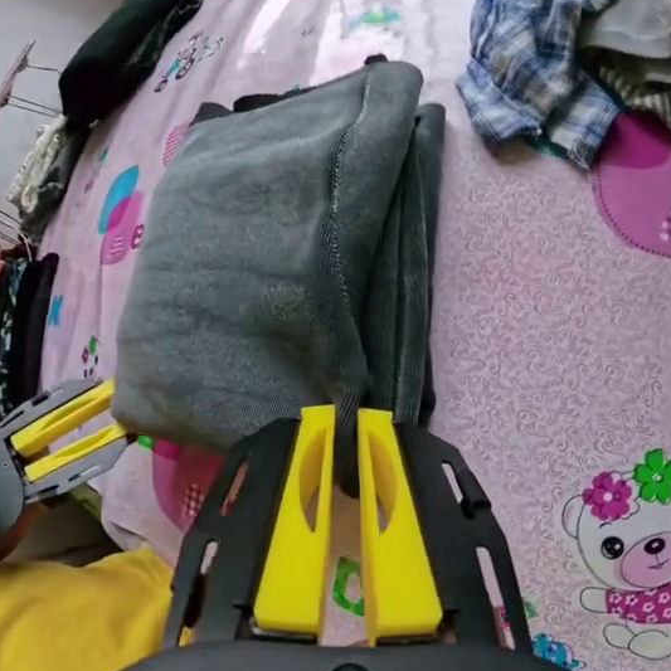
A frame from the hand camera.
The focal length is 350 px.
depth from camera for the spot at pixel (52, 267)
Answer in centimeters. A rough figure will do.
Around 81 centimeters
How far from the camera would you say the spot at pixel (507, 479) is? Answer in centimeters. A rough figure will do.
Around 22 centimeters
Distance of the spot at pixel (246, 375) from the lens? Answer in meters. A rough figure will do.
Around 0.25 meters
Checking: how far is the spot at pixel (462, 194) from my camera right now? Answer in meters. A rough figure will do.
Around 0.28 meters
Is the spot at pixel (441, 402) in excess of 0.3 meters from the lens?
No
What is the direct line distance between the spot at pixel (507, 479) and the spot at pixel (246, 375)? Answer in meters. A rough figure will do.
Around 0.20 meters
